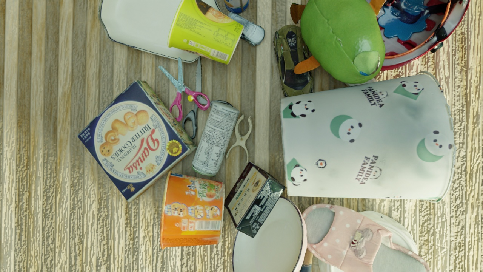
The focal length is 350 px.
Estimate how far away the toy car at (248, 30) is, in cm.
72.9
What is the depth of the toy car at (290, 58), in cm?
71.9
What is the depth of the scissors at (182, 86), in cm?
71.6
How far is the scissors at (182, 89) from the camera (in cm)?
72.8
